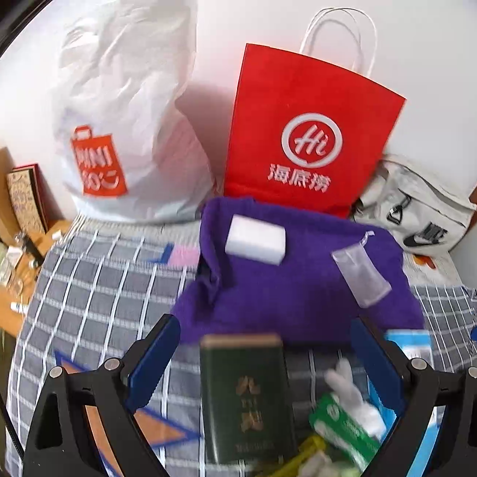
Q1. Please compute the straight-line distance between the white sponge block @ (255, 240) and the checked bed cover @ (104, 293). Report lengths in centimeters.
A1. about 22.2 cm

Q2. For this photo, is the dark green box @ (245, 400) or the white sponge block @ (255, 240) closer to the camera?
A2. the dark green box

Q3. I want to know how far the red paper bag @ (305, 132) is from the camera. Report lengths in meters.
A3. about 0.271 m

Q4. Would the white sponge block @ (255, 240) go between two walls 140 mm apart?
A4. yes

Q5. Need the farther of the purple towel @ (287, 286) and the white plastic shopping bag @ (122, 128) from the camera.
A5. the purple towel

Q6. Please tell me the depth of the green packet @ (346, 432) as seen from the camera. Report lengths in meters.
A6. about 0.168 m

